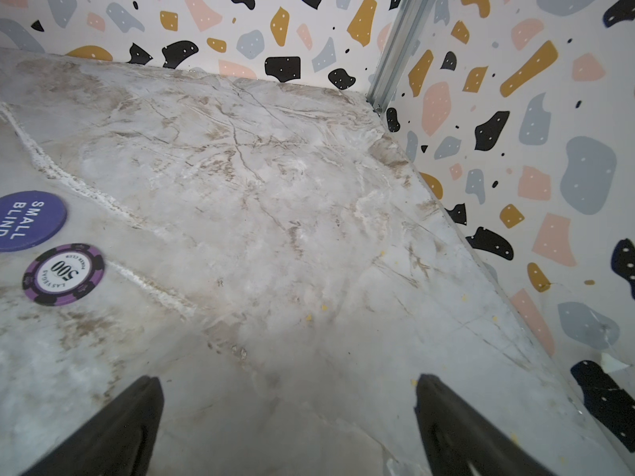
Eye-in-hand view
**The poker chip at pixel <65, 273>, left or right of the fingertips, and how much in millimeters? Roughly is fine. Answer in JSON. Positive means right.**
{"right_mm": -137}

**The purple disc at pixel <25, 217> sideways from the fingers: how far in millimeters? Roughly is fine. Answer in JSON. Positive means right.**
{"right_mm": -177}

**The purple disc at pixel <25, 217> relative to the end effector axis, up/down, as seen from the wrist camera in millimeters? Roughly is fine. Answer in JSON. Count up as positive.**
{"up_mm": 19}

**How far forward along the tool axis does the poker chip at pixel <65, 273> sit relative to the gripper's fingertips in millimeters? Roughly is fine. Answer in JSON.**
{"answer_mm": 72}

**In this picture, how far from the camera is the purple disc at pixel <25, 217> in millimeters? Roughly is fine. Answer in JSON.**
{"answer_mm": 178}

